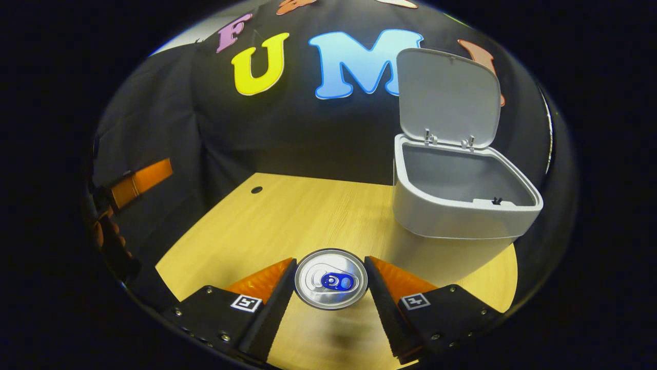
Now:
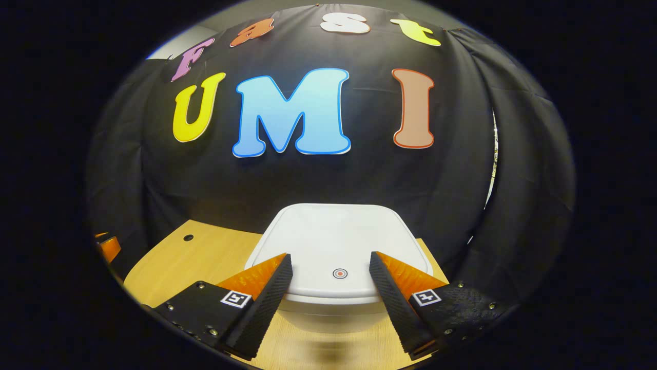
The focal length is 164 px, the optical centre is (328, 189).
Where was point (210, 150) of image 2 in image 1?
[282, 100]
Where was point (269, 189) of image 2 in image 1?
[356, 133]
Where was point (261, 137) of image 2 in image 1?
[347, 81]
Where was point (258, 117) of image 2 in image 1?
[342, 63]
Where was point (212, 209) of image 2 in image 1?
[283, 159]
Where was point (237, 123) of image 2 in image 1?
[317, 69]
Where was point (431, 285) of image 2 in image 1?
on the gripper
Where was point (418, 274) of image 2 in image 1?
on the gripper
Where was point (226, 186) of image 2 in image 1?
[304, 132]
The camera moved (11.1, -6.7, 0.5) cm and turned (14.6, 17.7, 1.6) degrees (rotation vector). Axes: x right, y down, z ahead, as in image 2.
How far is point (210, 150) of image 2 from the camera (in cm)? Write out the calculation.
Same point in image 1: (282, 100)
Lens distortion: too large to triangulate
Depth ≈ 43.8 cm
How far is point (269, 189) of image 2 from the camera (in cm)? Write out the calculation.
Same point in image 1: (356, 133)
Lens distortion: too large to triangulate
Depth ≈ 47.4 cm
